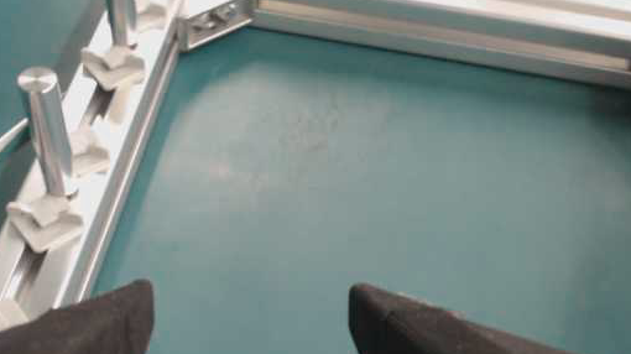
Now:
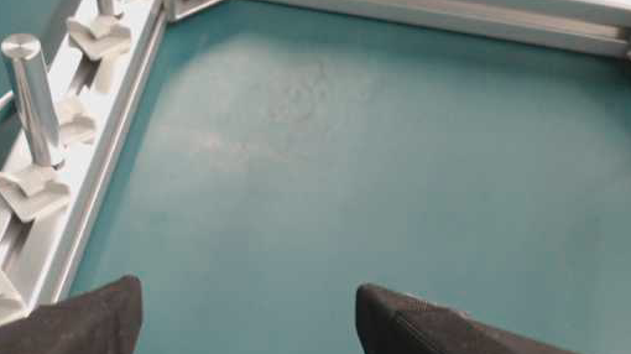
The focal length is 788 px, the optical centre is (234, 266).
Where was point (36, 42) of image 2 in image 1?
[52, 75]
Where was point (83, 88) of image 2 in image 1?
[97, 118]
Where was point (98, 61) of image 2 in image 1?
[112, 91]
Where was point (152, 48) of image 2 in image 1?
[165, 79]
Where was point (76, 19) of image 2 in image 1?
[90, 49]
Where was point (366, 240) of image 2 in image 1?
[379, 270]
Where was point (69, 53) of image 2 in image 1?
[83, 83]
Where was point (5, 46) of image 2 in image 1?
[21, 79]
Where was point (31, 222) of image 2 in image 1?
[44, 252]
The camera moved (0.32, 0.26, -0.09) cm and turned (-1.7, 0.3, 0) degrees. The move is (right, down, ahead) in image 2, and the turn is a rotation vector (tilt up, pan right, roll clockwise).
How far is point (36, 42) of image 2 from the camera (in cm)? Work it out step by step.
Match in image 1: (52, 75)
Lens distortion: small
Corrected for the turn = (52, 75) rotated by (1.7, -0.3, 0) degrees = (46, 50)
Parallax in x = 46 - 36 = 10 px
Pixels from centre = 46 - 234 = -188 px
Depth = (focal length × move right - pixels from centre × move ahead) / parallax = (788 × 0.32 - (-188) × (-0.09)) / 10 = (252.16 - 16.92) / 10 = 235.24 / 10 = 23.5 cm
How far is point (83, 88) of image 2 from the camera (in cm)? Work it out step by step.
Match in image 1: (97, 118)
Lens distortion: small
Corrected for the turn = (97, 118) rotated by (1.7, -0.3, 0) degrees = (92, 94)
Parallax in x = 92 - 83 = 9 px, too small to triangulate
Depth ≈ 31.1 cm
